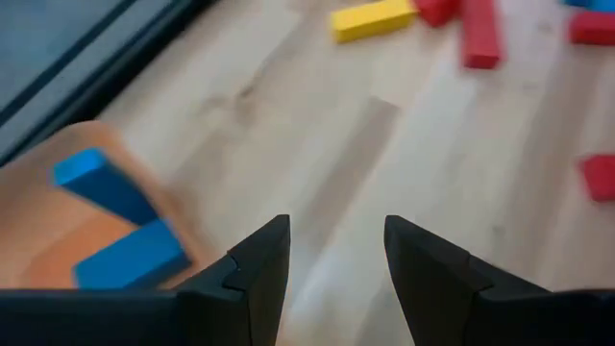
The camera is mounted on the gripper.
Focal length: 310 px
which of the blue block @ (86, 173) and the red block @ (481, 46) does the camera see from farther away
The red block.
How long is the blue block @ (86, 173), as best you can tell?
Around 5.3 cm.
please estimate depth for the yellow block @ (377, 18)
Around 28.0 cm.
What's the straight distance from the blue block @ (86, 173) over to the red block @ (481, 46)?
Around 30.1 cm.
